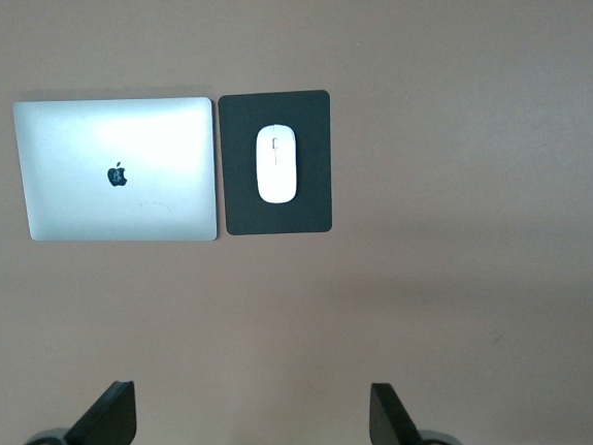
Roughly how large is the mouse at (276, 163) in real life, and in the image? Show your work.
Physical size ≈ 11.2 cm
Edge pixels: (276, 124), (276, 202)
Apparent size = 202 − 124 = 78 px
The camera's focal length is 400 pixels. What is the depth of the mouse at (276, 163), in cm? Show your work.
Distance from the camera = focal length × physical size ÷ apparent size = 400 × 11.2 ÷ 78 = 57.4 cm
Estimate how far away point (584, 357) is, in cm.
63.9
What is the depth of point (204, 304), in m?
0.647
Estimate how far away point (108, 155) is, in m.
0.601
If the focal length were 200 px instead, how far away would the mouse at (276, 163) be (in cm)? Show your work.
Distance from the camera = focal length × physical size ÷ apparent size = 200 × 11.2 ÷ 78 = 28.7 cm
